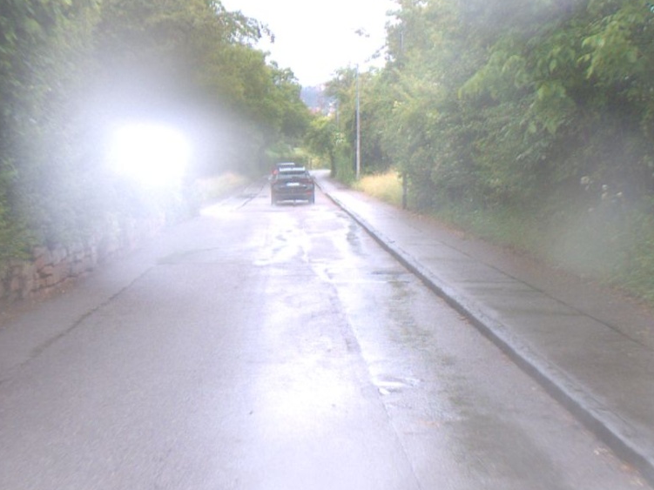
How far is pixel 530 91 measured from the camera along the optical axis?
63.2 ft

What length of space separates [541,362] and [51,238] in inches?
326

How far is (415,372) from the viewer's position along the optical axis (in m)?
11.2

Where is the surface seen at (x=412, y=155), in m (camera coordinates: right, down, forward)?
(2.27, -2.28, 37.38)

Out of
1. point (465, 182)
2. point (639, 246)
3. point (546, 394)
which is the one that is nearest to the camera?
point (546, 394)

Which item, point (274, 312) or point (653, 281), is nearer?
point (653, 281)

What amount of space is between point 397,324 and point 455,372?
326cm

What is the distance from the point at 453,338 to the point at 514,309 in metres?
1.45

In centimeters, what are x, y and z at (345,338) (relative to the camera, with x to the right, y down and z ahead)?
(17, 84, 1337)

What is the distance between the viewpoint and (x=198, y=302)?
17420 millimetres

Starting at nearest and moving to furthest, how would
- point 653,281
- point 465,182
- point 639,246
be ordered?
point 653,281 → point 639,246 → point 465,182

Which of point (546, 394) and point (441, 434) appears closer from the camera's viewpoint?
point (441, 434)

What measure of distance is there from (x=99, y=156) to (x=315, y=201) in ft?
119

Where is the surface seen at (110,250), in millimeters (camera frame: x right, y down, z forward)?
(-3360, 74, 21838)

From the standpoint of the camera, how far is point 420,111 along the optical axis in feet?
112

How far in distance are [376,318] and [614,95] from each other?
15.4 ft

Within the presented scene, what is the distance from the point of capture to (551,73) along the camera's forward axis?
1704 centimetres

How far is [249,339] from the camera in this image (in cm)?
1325

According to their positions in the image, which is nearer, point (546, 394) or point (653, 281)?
point (546, 394)

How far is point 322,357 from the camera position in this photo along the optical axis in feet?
39.3

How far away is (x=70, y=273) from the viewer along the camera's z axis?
18.4 metres

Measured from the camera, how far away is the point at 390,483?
23.4ft

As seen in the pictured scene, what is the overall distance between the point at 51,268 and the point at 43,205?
3.94ft
